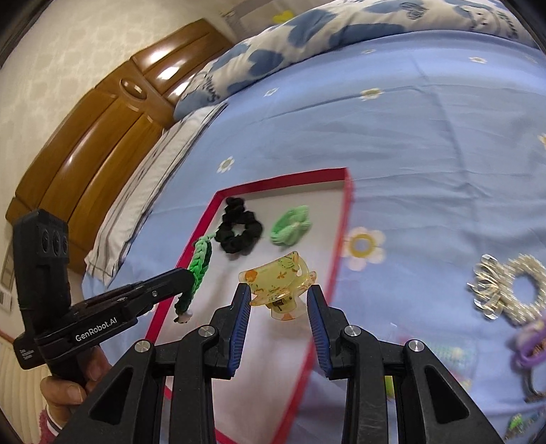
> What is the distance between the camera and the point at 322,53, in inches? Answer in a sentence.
Along the camera's viewing axis, the point at 322,53 is 23 inches out.
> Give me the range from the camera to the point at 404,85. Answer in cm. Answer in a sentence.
The depth of the point at 404,85 is 28 centimetres.
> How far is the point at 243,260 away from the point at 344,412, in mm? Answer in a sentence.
The distance separating the point at 243,260 and the point at 344,412 is roughly 195 millimetres.
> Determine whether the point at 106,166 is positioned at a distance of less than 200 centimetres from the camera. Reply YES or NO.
YES
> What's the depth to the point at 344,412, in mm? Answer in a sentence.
The point at 344,412 appears at a camera distance of 105 millimetres.
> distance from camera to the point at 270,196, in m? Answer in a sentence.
Seen from the camera, the point at 270,196 lies at a depth of 0.29 metres.
